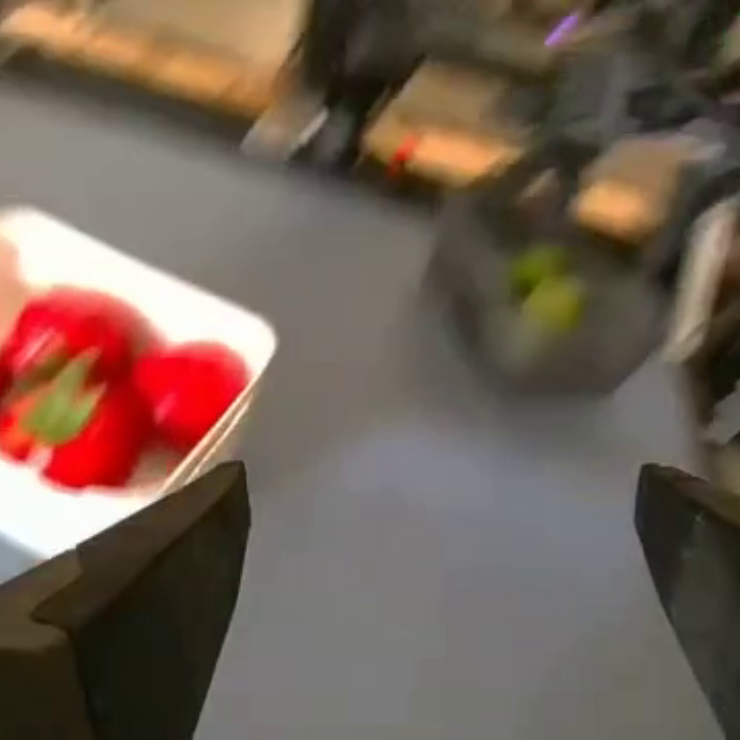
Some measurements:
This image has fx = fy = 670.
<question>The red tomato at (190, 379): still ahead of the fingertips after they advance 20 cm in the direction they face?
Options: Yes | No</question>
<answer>Yes</answer>
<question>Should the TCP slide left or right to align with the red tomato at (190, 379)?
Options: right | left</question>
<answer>left</answer>
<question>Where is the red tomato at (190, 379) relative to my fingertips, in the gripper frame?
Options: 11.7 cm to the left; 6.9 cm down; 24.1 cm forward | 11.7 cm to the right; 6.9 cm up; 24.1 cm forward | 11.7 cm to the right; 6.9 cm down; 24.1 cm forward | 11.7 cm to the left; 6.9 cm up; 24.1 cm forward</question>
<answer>11.7 cm to the left; 6.9 cm down; 24.1 cm forward</answer>
